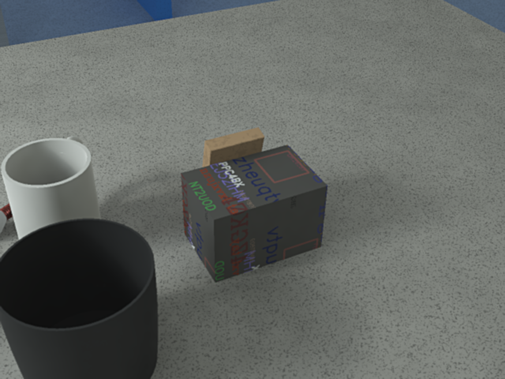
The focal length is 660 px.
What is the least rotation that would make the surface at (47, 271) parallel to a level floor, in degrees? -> 88
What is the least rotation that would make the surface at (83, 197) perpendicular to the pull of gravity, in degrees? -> 90
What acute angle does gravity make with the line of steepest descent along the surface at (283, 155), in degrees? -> 90
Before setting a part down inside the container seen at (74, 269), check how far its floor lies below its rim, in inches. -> 3
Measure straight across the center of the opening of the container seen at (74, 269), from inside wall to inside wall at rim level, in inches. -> 4
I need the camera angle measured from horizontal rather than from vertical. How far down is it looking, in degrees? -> 37
